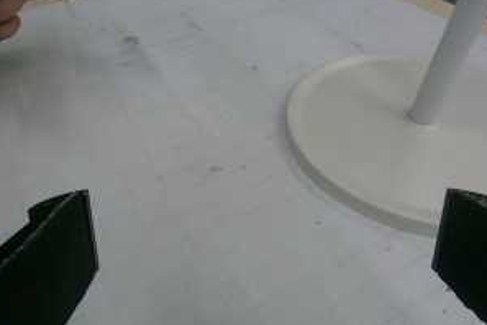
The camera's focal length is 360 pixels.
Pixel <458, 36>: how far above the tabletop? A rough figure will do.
8 cm.
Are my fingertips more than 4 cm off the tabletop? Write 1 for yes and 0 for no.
1.
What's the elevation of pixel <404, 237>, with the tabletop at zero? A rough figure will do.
0 cm.
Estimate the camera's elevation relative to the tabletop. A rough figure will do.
18 cm.
